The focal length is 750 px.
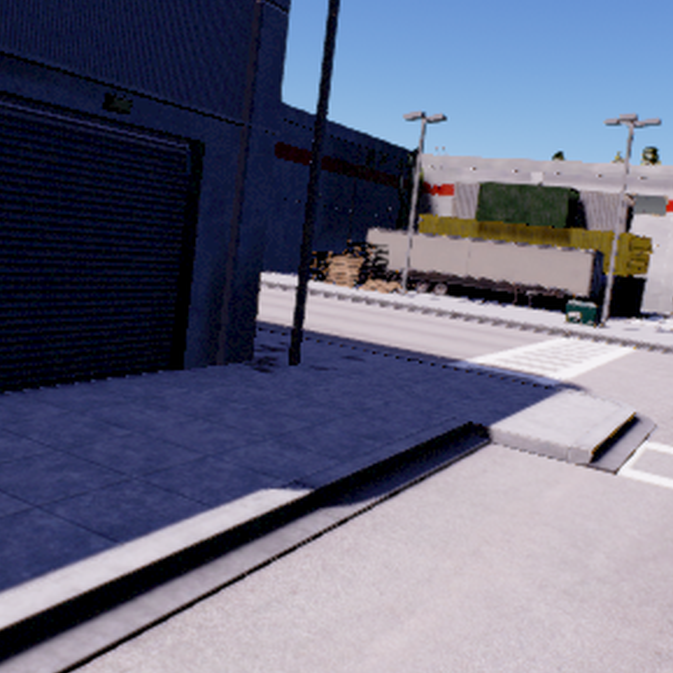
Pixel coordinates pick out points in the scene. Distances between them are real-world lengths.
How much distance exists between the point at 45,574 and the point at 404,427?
691cm

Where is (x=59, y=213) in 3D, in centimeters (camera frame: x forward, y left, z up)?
(1186, 448, 202)

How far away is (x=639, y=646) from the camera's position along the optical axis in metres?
6.56

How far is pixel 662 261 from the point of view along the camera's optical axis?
5630cm

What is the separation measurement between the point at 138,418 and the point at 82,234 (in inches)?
142

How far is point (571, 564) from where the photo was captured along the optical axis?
8102 mm

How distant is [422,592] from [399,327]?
847 inches

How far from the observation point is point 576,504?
10.1 meters

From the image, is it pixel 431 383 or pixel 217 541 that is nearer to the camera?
pixel 217 541

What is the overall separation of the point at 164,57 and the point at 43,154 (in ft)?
9.50

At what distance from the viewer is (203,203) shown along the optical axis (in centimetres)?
1427

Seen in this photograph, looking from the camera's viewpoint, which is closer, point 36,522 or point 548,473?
point 36,522

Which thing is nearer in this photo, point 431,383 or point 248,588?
point 248,588

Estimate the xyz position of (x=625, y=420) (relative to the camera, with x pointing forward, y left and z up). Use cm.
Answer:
(1454, -554, -157)

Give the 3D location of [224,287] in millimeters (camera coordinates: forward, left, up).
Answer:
(15260, 2304, 1044)

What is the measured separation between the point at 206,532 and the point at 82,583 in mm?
1422

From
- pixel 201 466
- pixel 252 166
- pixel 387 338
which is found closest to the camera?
pixel 201 466

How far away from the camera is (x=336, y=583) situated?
7022 mm

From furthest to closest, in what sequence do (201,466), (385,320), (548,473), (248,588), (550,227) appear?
1. (550,227)
2. (385,320)
3. (548,473)
4. (201,466)
5. (248,588)

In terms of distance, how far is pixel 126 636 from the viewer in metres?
5.67

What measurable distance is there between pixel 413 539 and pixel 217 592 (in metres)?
2.50

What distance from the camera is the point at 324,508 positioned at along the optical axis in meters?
8.63

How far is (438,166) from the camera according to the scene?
212ft
